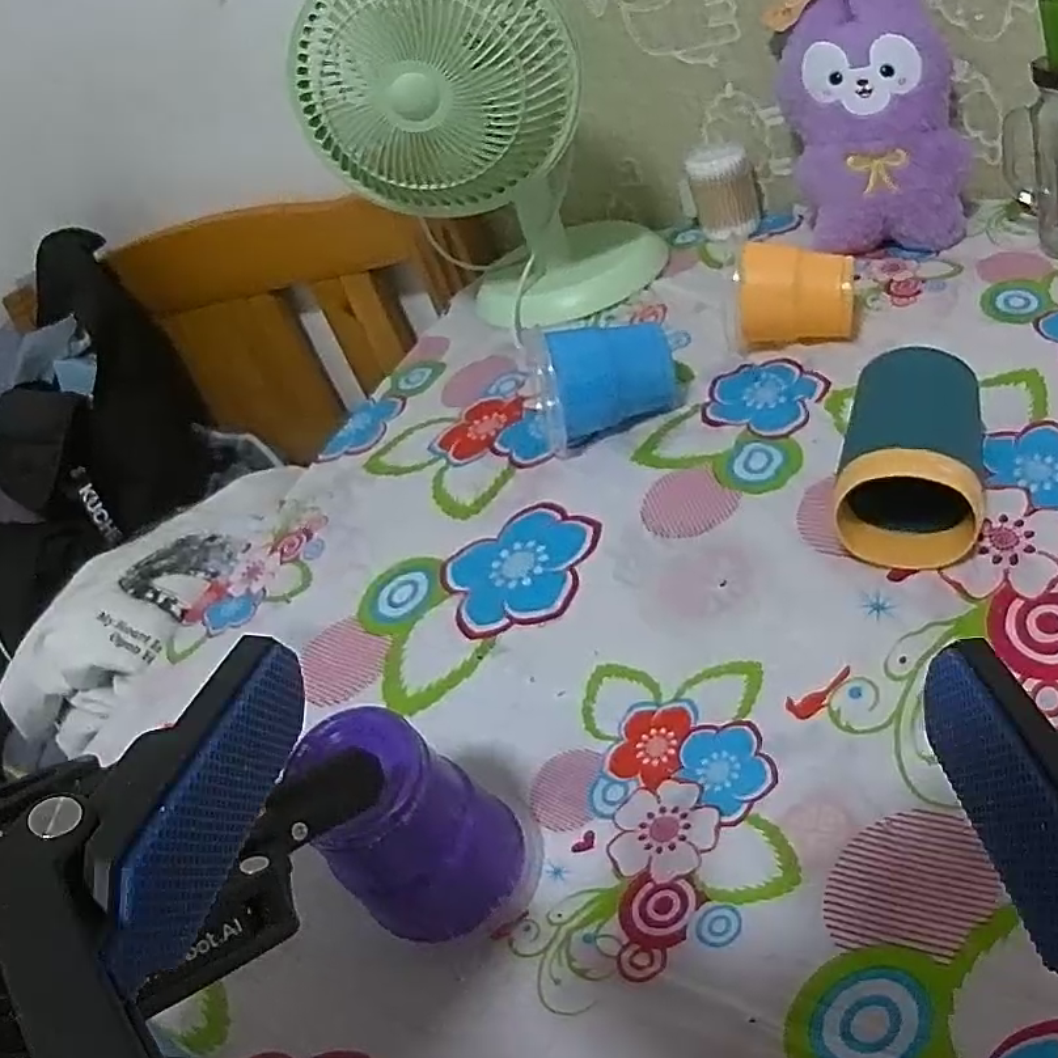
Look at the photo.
Sweeping your eyes right to left across the picture, which one do you see second, the purple plush toy or the green fan? The green fan
Should the robot plan a wider path for the purple plush toy than for the orange cup at (788,291)? Yes
Is it true or false that the blue cup at (600,380) lies on the side of the orange cup at (788,291) opposite the right? True
A slot cut to match the width of the orange cup at (788,291) is used for the purple plush toy. Is the slot too narrow or too wide for it? Too narrow
Someone behind the camera is looking at the green fan. Which way should they turn their head to see the purple plush toy, right or left? Right
Say someone nudges the orange cup at (788,291) straight toward the middle of the picture. Would it slide right or left? Left
